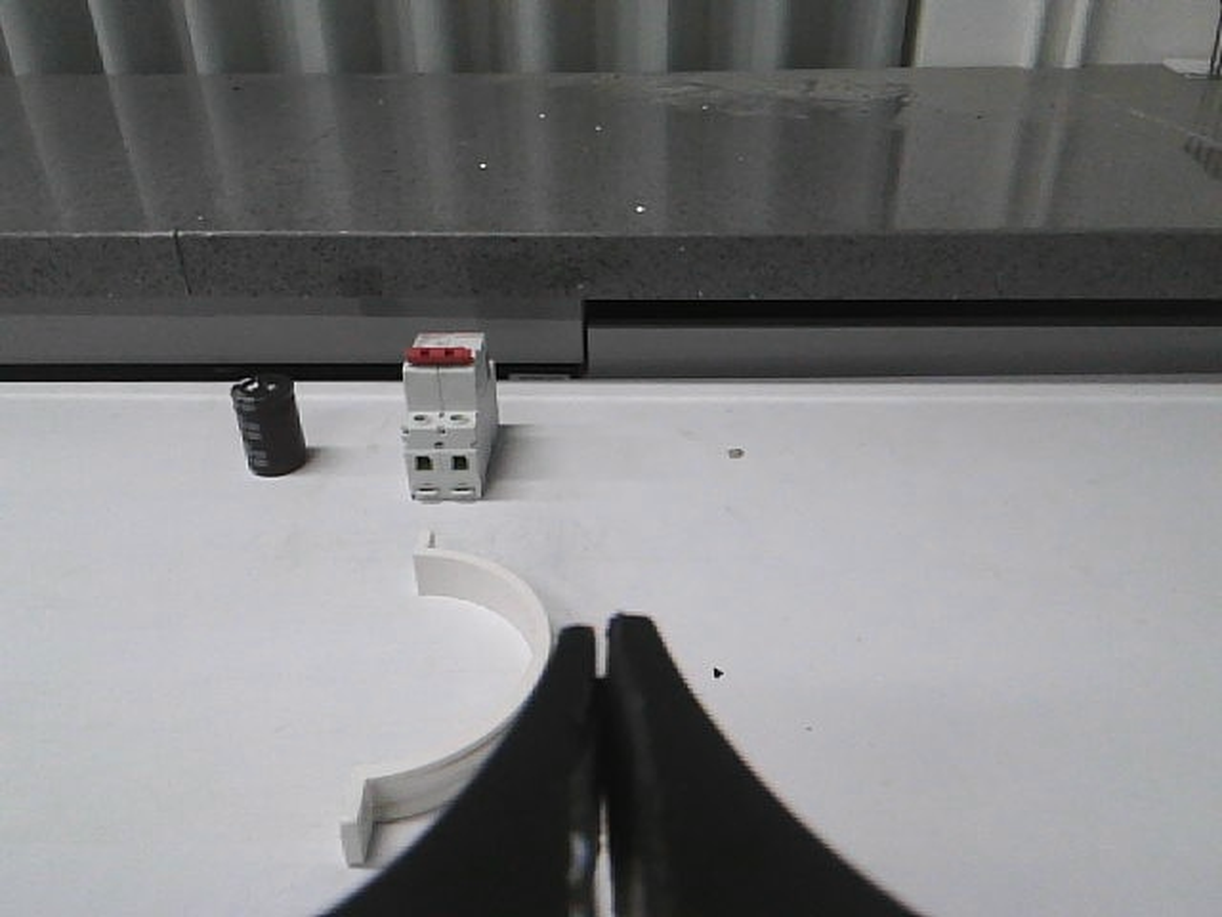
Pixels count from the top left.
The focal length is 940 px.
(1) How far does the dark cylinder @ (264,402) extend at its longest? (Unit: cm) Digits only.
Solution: 5.2
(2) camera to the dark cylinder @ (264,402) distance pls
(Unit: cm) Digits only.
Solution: 46.9
